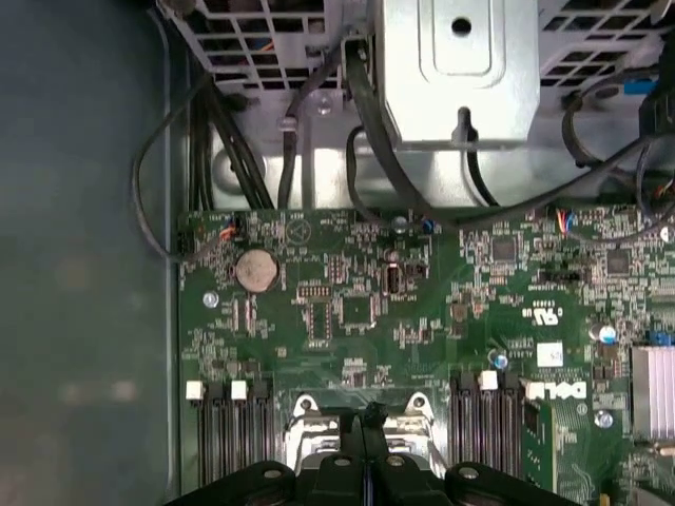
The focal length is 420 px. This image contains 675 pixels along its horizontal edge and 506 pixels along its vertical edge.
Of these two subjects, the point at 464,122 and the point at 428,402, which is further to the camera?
the point at 428,402

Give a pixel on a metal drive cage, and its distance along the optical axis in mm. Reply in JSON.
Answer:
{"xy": [459, 74], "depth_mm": 129}

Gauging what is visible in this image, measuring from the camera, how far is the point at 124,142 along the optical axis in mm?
164

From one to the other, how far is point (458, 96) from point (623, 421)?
0.621ft

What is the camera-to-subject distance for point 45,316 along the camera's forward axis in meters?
0.117

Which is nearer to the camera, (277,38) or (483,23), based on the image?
(483,23)

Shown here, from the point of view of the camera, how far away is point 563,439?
20.9 centimetres

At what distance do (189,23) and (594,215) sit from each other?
0.206 m

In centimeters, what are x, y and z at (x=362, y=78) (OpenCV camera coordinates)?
(0.9, -6.1, 14.1)

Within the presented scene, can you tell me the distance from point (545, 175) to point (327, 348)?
149 millimetres

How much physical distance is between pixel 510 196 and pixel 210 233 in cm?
15.9

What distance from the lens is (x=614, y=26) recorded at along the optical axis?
6.39 inches

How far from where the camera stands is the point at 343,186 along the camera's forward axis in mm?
225

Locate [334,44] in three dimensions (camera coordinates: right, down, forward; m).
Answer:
(-0.001, -0.089, 0.173)

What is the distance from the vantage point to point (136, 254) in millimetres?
172

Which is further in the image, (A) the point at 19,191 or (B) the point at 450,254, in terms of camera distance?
(B) the point at 450,254

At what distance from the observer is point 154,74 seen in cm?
19.0

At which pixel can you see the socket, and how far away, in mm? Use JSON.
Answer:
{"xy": [312, 431], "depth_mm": 175}

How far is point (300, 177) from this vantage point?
22.6 centimetres
